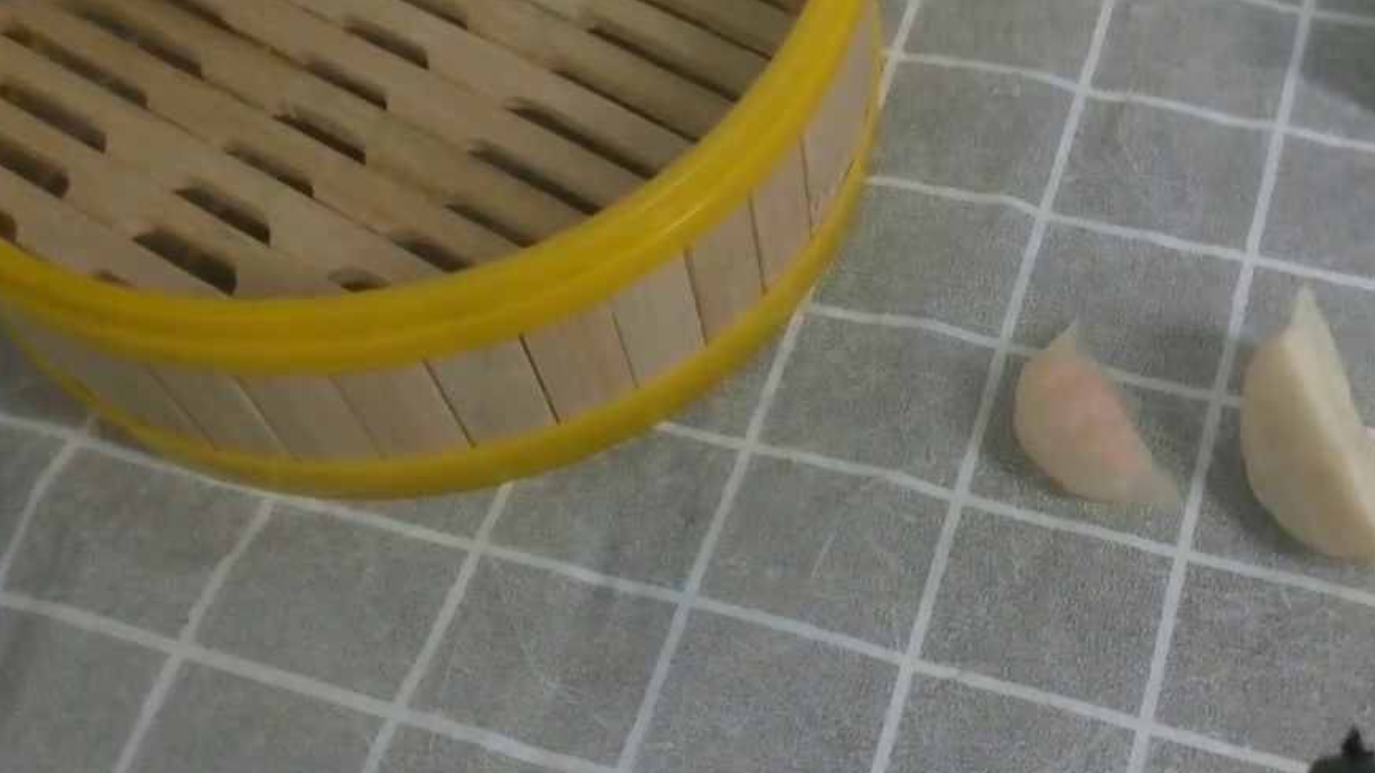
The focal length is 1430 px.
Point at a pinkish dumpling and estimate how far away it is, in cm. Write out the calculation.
Position in the image: (1074, 428)
Edges: (1031, 360), (1127, 504)
Span in pixels = sqrt((1127 - 1031)**2 + (504 - 360)**2) = 173 px
True span ~ 3.7 cm
Distance = focal length * true span / span in pixels = 1430 * 3.7 / 173 = 30.6 cm
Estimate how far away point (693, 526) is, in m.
0.314
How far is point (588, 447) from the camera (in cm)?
31.9
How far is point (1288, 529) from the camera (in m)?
0.301
